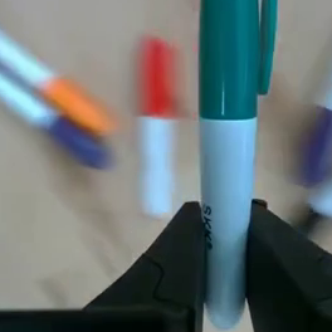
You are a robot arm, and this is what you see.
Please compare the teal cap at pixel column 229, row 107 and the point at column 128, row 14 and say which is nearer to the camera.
the teal cap at pixel column 229, row 107
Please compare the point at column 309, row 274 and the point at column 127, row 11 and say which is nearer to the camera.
the point at column 309, row 274
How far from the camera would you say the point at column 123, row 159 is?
approx. 218 mm
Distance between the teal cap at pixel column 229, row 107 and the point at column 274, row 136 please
approx. 119 mm
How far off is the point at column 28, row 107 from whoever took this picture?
approx. 217 mm
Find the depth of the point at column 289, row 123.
approx. 192 mm
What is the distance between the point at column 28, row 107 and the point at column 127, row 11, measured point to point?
approx. 71 mm
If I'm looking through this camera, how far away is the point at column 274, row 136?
approx. 195 mm
